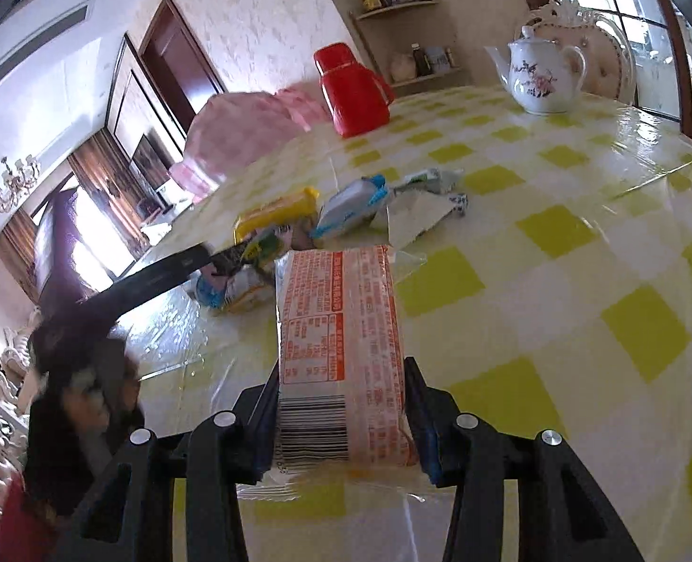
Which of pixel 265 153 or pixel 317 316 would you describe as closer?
pixel 317 316

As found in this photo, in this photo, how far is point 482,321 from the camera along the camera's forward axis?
0.526 feet

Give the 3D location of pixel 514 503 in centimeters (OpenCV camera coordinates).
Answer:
(7.3, 9.5, 8.2)

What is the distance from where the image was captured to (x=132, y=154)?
323.0 cm

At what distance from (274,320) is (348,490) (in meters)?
0.154

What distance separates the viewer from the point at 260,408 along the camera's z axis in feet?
0.274

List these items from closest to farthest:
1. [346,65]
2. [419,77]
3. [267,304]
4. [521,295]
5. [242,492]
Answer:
[242,492], [521,295], [267,304], [346,65], [419,77]

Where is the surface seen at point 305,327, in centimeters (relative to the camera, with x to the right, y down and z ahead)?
(-1.6, 1.8, 10.9)

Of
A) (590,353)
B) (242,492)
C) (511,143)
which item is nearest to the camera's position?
(590,353)

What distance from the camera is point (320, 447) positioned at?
0.279 ft

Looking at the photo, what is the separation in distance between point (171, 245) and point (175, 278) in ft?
1.787

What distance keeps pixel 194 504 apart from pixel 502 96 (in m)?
0.786

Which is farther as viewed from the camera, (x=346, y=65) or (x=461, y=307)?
(x=346, y=65)

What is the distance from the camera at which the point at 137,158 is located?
305.1cm

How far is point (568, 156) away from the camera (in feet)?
0.811

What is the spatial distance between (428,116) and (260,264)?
50.4 cm

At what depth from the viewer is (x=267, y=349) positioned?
0.218 meters

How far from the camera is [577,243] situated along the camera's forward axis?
0.165m

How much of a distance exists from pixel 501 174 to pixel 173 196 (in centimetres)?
418.6

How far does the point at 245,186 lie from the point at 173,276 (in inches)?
23.12

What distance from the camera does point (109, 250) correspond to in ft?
12.281

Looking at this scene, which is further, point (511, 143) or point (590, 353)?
point (511, 143)

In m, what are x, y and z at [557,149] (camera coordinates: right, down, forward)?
(0.264, -0.168, 0.266)
